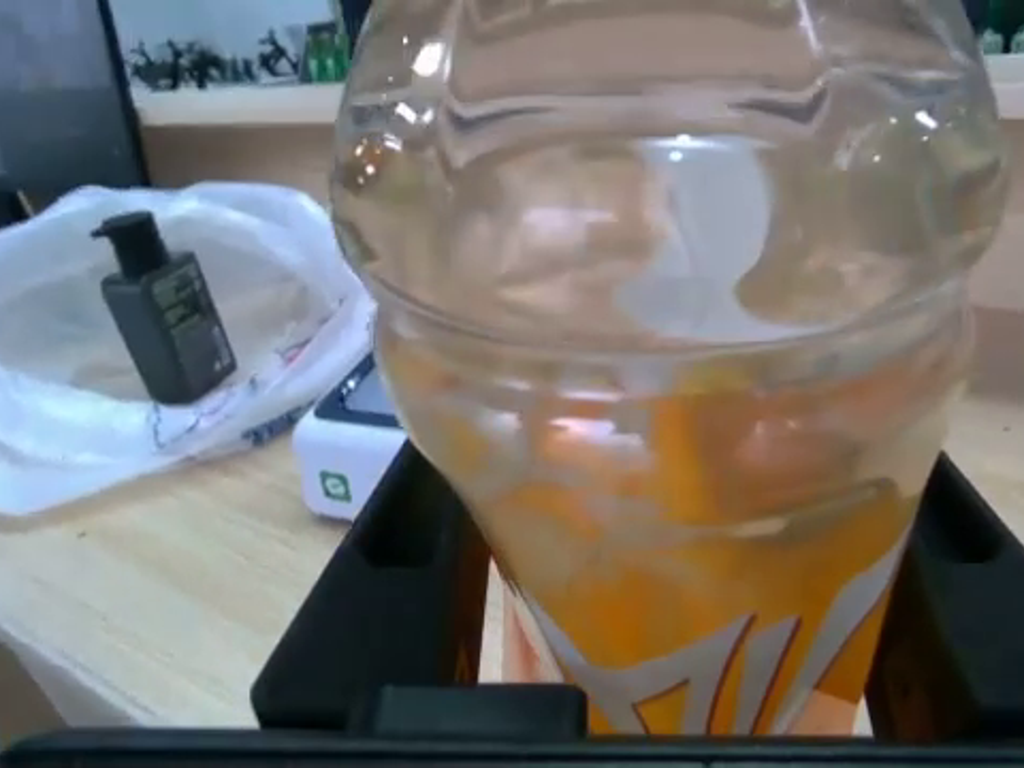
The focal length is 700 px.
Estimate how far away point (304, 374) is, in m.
0.48
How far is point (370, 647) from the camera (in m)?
0.07
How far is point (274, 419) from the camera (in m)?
0.48
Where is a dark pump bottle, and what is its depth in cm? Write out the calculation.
Position in the image: (161, 301)
Edge pixels: (119, 324), (206, 285)
Span in pixels = √((206 - 119)² + (324 - 285)²) = 95 px
Physical span ≈ 6.7 cm
Distance from the camera = focal length · physical span / span in pixels = 700 · 6.7 / 95 = 49.4 cm
